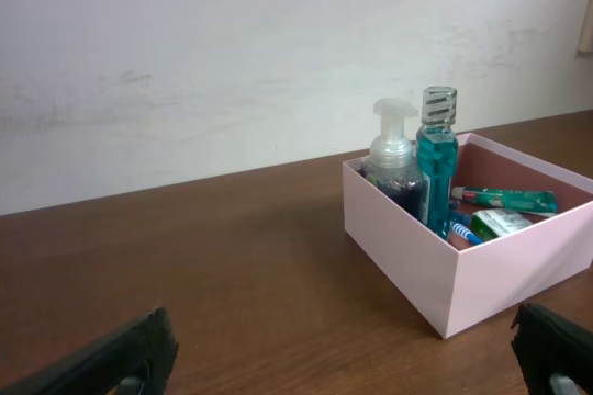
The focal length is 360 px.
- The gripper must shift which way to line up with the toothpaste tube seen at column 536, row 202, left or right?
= right
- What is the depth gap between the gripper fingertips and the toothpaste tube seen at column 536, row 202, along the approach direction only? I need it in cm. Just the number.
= 28.2
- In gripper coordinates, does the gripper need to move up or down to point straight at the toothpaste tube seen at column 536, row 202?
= down
